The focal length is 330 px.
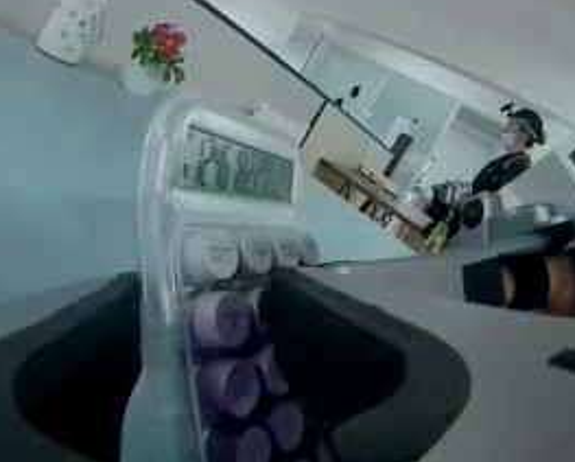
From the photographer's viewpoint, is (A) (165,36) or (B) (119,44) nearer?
(A) (165,36)

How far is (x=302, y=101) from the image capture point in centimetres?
124.0

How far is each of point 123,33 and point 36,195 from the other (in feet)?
1.804

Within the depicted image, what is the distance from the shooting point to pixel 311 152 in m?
1.564

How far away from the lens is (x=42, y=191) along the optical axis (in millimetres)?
183

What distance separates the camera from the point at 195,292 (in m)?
0.104

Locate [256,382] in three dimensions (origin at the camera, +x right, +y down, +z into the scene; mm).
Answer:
(-8, 49, 111)

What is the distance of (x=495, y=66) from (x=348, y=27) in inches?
68.32

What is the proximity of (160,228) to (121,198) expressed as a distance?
0.174 metres

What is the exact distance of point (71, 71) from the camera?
382mm

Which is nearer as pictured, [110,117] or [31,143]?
[31,143]

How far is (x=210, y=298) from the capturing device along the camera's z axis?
0.103 metres

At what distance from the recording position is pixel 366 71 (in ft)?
16.018

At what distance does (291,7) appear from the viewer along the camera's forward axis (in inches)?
150.41

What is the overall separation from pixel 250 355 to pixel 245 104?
98.0 cm

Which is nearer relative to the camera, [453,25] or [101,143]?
[101,143]

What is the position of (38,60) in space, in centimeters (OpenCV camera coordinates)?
(-34.7, -22.0, 33.1)
